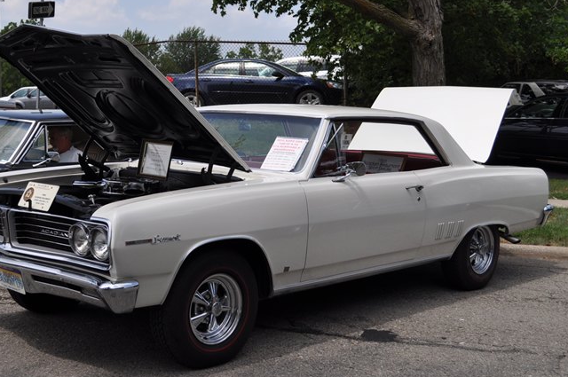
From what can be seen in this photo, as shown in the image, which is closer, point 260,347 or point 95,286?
point 95,286

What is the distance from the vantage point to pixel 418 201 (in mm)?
5811

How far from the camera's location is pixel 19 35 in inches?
190

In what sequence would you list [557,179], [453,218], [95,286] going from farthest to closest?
[557,179], [453,218], [95,286]

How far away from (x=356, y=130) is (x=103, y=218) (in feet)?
8.00

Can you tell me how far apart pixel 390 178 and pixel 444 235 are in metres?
0.75

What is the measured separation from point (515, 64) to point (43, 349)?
841 inches

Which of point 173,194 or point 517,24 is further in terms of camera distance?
point 517,24

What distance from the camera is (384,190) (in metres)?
5.56

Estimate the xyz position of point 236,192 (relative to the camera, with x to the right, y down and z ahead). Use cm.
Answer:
(-28, 3, 466)

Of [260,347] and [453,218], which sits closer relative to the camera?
[260,347]

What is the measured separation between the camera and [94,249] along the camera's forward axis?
13.6ft

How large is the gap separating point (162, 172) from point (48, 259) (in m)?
1.01

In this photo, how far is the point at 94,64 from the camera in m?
4.92

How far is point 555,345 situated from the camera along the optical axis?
5.21 m

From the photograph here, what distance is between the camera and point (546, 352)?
199 inches

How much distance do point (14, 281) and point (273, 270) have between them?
153cm

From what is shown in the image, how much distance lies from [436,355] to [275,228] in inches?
49.9

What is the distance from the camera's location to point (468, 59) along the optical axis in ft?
63.6

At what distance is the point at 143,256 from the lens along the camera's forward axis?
4.09m

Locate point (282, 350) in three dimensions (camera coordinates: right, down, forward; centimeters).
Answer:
(-1, 101, 490)

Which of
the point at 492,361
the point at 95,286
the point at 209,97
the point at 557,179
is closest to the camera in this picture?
the point at 95,286

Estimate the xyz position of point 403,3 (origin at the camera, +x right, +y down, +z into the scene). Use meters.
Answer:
(2.62, -4.08, 17.13)
